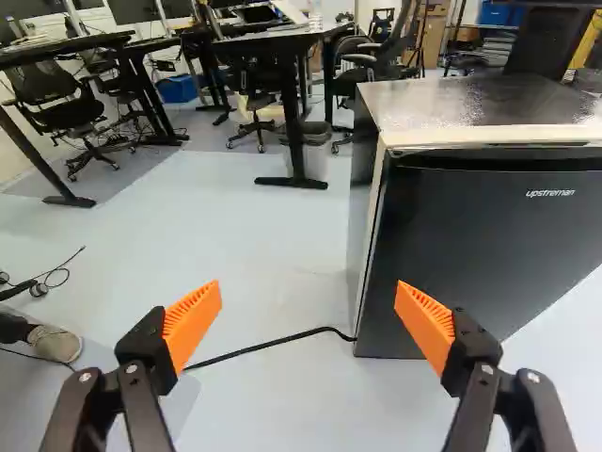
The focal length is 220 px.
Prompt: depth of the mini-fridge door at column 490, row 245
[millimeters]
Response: Depth: 396 millimeters.

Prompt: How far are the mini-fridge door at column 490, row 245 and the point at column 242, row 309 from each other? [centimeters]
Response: About 87 centimeters apart.

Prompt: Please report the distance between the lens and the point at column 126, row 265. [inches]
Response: It's 47 inches away.

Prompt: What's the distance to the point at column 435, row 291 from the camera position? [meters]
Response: Somewhere near 0.50 meters.

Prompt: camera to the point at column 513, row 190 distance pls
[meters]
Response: Approximately 0.32 meters.

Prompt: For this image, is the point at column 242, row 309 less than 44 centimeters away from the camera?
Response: No.

